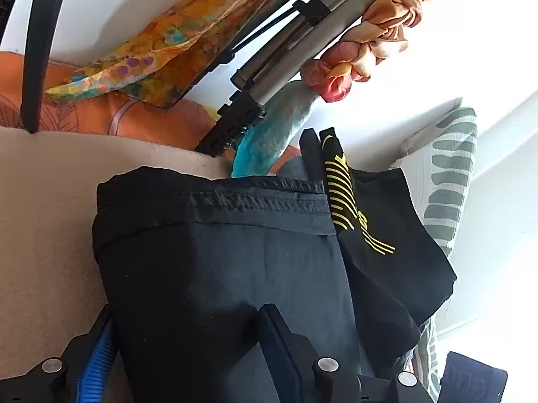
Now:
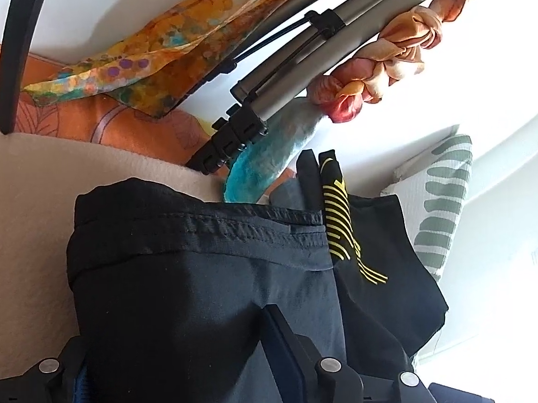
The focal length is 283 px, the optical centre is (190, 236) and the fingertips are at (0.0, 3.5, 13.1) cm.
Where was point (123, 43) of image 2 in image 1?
[128, 43]
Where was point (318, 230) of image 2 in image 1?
[320, 198]
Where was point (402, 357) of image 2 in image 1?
[410, 325]
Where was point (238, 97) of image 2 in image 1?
[238, 85]
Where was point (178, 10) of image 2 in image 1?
[176, 10]
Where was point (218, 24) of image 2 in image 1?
[213, 21]
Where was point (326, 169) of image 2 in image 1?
[327, 146]
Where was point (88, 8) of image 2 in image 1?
[93, 14]
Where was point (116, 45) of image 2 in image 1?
[122, 46]
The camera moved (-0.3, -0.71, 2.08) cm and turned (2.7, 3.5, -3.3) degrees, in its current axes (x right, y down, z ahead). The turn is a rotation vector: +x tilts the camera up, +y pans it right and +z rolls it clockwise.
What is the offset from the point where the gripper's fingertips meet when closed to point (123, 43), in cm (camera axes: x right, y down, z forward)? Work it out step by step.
In image 1: (128, 43)
Lens distortion: too large to triangulate
Depth by eye ~ 16.8 cm
Right of the camera ~ -4.9 cm
Down from the camera ~ -14.1 cm
From the fingertips = (right, down, depth) - fingertips = (-4.9, -14.1, 16.8) - (0.0, 3.5, 13.1) = (-4.9, -17.6, 3.7) cm
Between the fingers? no
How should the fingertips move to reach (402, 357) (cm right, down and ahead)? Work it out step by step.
In image 1: (410, 325)
Lens distortion: too large to triangulate
Depth by eye ~ 16.8 cm
Right of the camera ~ 17.3 cm
Down from the camera ~ 9.9 cm
From the fingertips = (right, down, depth) - fingertips = (17.3, 9.9, 16.8) - (0.0, 3.5, 13.1) = (17.3, 6.4, 3.7) cm
Between the fingers? no
